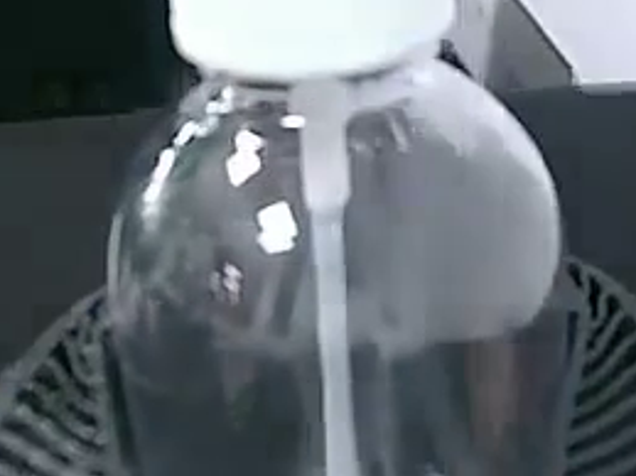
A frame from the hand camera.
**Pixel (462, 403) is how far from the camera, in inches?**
~4.2 inches.

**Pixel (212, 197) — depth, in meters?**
~0.103 meters.

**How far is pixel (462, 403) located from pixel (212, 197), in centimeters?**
~3.0 centimeters.

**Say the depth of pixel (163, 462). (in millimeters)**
~111 millimeters.

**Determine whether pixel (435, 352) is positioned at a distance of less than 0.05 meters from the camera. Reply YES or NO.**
NO.

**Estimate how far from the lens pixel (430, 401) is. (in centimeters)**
~10.5 centimeters.

